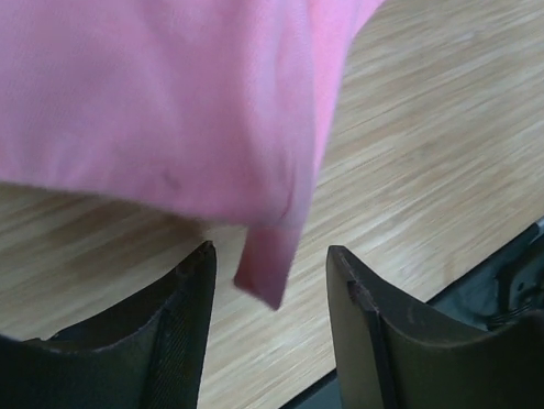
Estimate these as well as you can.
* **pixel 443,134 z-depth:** 196 millimetres
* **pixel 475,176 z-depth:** 220 millimetres
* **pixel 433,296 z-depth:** 242 millimetres
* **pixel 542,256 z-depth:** 273 millimetres
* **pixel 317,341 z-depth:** 199 millimetres
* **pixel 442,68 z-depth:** 181 millimetres
